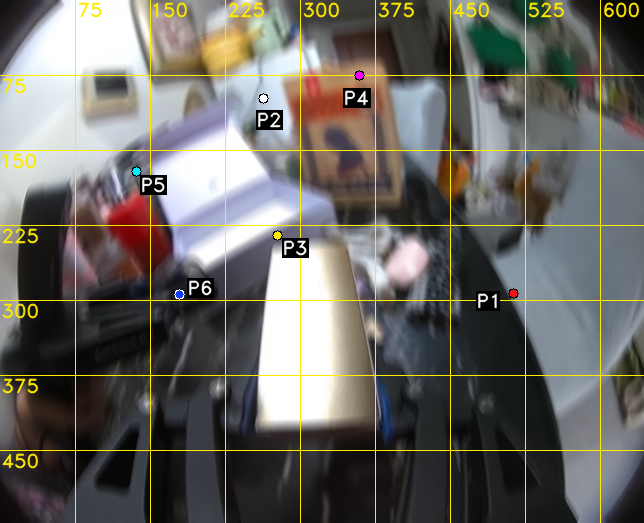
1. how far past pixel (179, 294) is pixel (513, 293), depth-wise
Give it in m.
around 0.321 m
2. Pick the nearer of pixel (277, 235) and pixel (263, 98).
pixel (277, 235)
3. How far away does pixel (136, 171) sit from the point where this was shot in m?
around 0.443 m
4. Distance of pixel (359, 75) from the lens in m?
around 0.253 m
